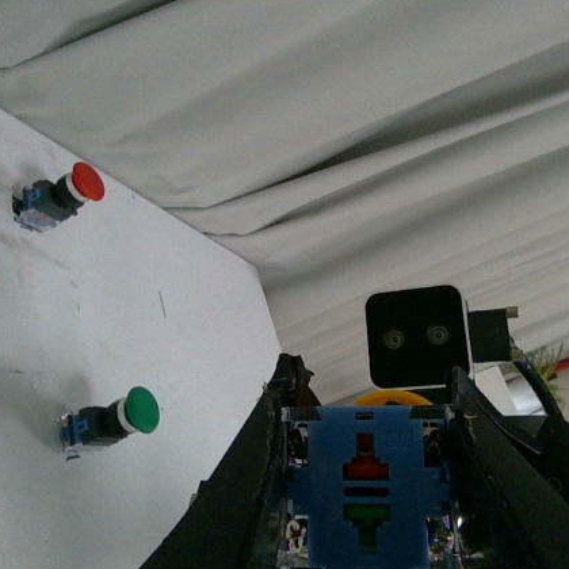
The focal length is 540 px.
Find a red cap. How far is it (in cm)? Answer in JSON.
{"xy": [86, 178], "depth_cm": 48.0}
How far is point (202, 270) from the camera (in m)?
0.845
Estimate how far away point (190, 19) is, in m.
0.462
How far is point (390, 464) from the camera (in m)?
0.091
